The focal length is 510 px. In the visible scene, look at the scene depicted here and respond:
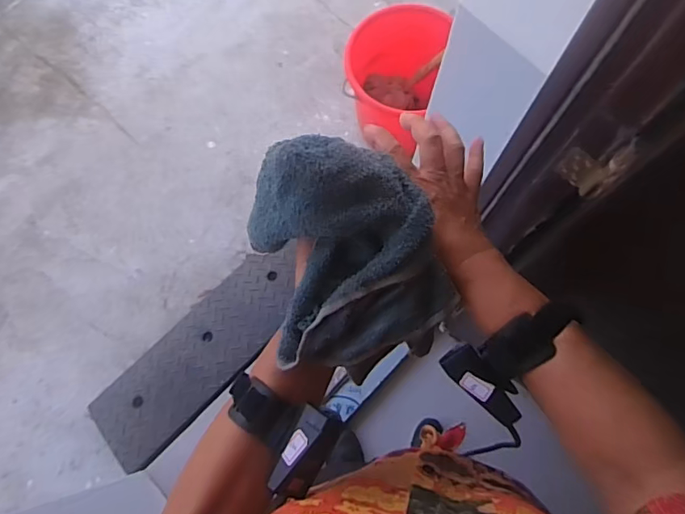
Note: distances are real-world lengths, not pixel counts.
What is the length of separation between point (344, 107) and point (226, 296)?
79.4 centimetres

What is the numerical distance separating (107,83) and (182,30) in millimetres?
361

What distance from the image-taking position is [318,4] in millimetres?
1958

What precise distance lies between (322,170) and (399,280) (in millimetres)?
97

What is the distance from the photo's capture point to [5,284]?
4.998 feet

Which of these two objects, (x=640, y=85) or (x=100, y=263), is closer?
(x=640, y=85)

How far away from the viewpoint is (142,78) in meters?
1.889

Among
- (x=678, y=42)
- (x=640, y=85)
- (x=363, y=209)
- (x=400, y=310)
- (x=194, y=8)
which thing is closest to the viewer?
(x=363, y=209)

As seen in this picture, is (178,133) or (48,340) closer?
(48,340)

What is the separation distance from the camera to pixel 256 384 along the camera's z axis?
41.2 centimetres

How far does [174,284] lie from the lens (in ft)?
5.185

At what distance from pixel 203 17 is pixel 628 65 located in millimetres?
1868

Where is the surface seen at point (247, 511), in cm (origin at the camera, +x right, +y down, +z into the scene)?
(-7.3, 19.6, 39.0)

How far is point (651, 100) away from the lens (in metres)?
0.496

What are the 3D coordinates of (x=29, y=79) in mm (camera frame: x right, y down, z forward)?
(-1124, -637, 1822)

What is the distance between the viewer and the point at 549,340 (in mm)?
363

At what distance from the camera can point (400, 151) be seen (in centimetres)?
43.3

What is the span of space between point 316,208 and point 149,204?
1527 millimetres

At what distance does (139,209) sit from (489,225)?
4.011ft

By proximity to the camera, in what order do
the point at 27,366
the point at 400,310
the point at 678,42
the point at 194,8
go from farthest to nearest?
1. the point at 194,8
2. the point at 27,366
3. the point at 678,42
4. the point at 400,310

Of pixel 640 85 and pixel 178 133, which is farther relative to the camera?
pixel 178 133

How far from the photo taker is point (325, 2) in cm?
196.8

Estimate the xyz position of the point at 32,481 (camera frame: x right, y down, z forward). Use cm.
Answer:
(-84.5, 61.2, 138.4)
